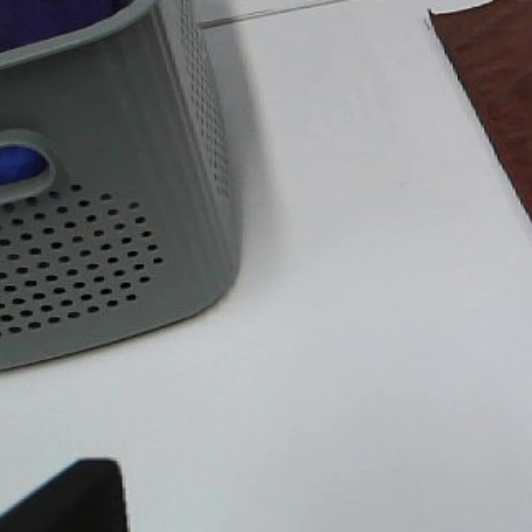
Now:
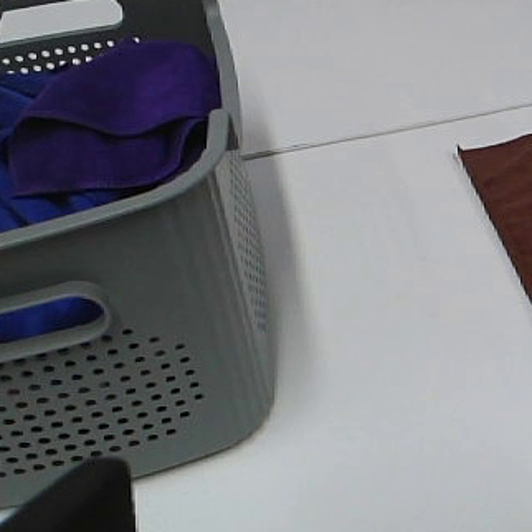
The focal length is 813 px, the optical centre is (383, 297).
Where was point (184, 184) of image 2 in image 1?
[124, 19]
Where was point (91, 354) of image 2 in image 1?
[39, 212]
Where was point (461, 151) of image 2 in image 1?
[433, 15]
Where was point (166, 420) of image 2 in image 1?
[124, 285]
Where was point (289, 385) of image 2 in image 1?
[255, 255]
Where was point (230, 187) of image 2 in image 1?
[180, 36]
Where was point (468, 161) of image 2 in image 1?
[440, 25]
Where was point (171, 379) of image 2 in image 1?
[126, 240]
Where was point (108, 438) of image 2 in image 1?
[65, 303]
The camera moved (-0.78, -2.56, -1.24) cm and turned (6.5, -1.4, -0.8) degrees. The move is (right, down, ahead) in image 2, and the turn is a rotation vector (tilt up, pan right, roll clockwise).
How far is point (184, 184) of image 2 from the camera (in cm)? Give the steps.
Same point in image 1: (124, 19)
Lens distortion: small
With the camera's turn undone = (124, 19) rotated by (-6.5, 1.4, 0.8) degrees = (157, 117)
Shift in y = 117 - 184 = -67 px
Pixels from centre = 117 - 297 = -180 px
Depth = (focal length * move down - pixels from centre * move ahead) / shift = (813 * (-2.56) - (-180) * (-1.24)) / (-67) = (-2081.28 - 223.2) / (-67) = -2304.48 / (-67) = 34.4 cm
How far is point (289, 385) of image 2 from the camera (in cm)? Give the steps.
Same point in image 1: (255, 255)
Lens distortion: small
With the camera's turn undone = (255, 255) rotated by (-6.5, 1.4, 0.8) degrees = (275, 346)
Shift in y = 346 - 385 = -39 px
Pixels from centre = 346 - 297 = 49 px
Depth = (focal length * move down - pixels from centre * move ahead) / shift = (813 * (-2.56) - 49 * (-1.24)) / (-39) = (-2081.28 - (-60.76)) / (-39) = -2020.52 / (-39) = 51.8 cm
